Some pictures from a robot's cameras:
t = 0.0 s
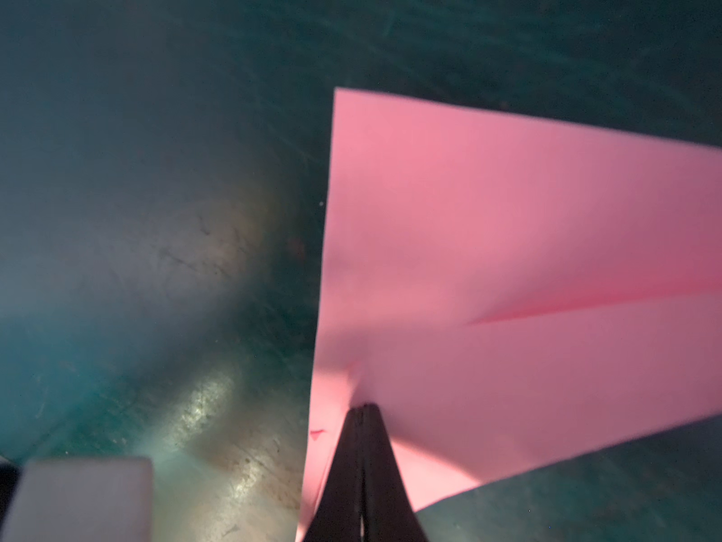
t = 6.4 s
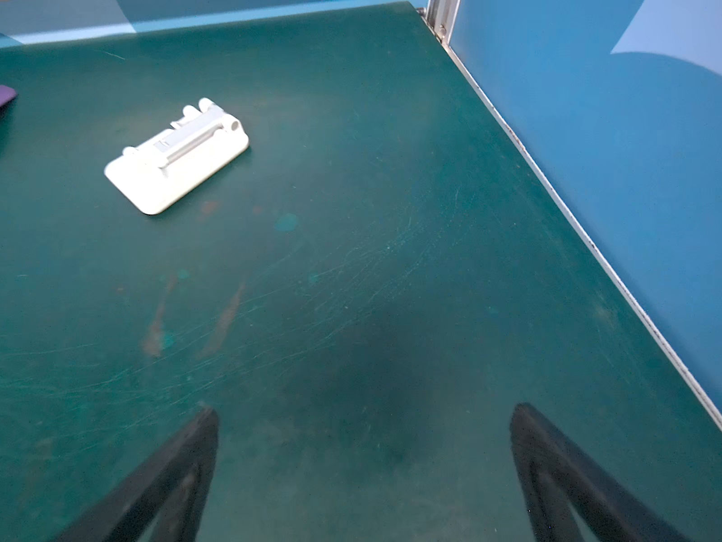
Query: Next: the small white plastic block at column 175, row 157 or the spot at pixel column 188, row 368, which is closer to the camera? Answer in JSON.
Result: {"estimate": "spot at pixel column 188, row 368"}
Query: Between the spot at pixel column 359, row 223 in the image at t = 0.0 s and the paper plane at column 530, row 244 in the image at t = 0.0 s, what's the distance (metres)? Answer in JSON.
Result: {"estimate_m": 0.036}
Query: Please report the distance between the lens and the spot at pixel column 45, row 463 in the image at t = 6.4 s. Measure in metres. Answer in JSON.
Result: {"estimate_m": 0.175}
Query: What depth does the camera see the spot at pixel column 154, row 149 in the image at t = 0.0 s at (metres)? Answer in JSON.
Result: {"estimate_m": 0.082}
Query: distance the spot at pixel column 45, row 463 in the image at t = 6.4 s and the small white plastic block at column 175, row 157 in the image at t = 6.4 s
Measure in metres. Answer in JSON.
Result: {"estimate_m": 0.202}
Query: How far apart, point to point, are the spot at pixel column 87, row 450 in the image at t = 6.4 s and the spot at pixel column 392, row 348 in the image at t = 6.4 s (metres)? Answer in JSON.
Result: {"estimate_m": 0.187}
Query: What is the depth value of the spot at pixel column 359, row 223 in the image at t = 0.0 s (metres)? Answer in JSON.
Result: {"estimate_m": 0.070}
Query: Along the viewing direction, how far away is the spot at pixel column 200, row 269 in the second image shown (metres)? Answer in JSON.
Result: {"estimate_m": 0.228}
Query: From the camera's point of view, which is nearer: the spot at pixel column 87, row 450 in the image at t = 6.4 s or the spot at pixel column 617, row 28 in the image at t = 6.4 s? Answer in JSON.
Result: {"estimate": "spot at pixel column 87, row 450 in the image at t = 6.4 s"}
